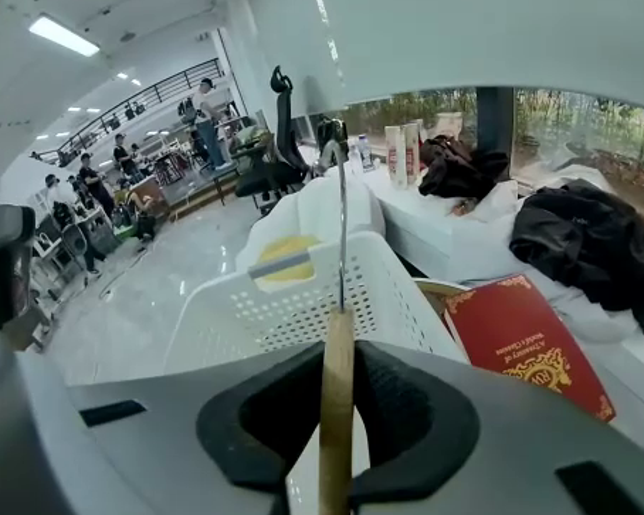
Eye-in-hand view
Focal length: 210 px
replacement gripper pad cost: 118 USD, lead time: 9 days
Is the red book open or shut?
The red book is shut.
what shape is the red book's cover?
Rectangular
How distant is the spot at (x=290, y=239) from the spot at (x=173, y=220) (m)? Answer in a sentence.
In the real scene, the spot at (x=173, y=220) and the spot at (x=290, y=239) are separated by 2.79 m, point to point.
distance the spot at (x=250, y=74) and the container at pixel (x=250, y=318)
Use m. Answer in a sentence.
The distance from the spot at (x=250, y=74) to the container at pixel (x=250, y=318) is 3.11 m.
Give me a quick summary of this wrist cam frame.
A gripper holds a wooden piece with a metal hook over a white perforated basket, with a red book and dark clothes to the right and people working in a large bright room behind.
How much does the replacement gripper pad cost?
The replacement gripper pad costs 118 USD.
